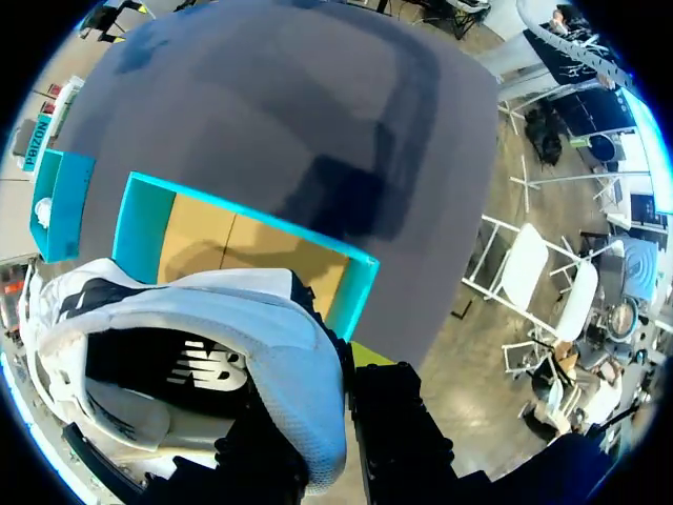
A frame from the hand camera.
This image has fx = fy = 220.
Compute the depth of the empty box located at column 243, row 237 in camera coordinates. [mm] 358 millimetres
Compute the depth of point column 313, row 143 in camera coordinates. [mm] 353 millimetres
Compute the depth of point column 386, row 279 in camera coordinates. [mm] 393 millimetres
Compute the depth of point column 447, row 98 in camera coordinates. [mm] 356 millimetres
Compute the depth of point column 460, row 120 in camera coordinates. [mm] 365 millimetres
